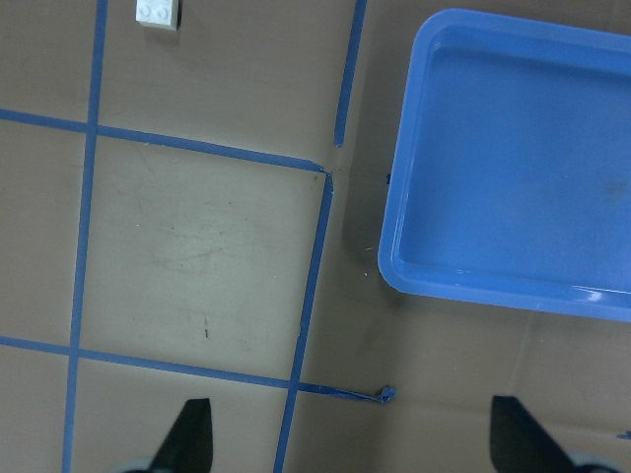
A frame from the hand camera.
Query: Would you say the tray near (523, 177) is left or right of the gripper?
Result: right
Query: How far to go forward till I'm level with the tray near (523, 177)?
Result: roughly 310 millimeters
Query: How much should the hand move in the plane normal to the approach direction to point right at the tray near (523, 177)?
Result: 194 millimeters to the right, 86 millimeters up
